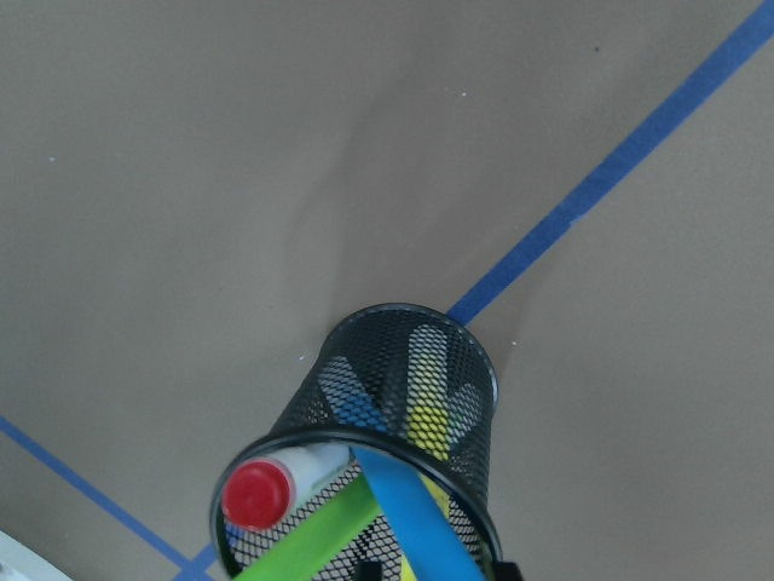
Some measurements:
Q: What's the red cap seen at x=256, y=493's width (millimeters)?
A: Roughly 17 mm
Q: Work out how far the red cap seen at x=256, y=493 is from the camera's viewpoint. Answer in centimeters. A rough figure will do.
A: Roughly 15 cm
